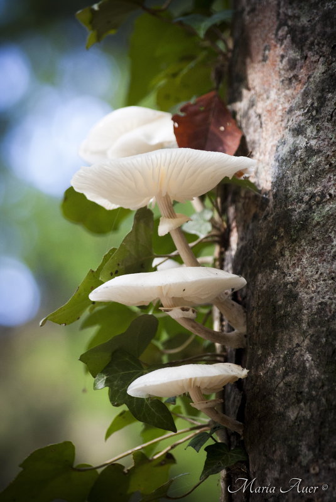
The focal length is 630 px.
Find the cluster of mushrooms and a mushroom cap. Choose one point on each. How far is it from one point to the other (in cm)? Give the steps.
Cluster of mushrooms: pixel (162, 182), depth ≈ 26.5 cm
Mushroom cap: pixel (156, 177), depth ≈ 25.8 cm
Difference in the image plane ≈ 0.3 cm
Depth difference = 26.5 − 25.8 = 0.7 cm
Total distance = √(difference in the image plane² + depth difference²) = √(0.3² + 0.7²) = 0.8 cm
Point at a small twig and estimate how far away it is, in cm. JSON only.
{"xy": [137, 448], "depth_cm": 30.4}
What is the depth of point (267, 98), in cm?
30.5
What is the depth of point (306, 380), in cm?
23.9
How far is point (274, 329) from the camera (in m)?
0.259
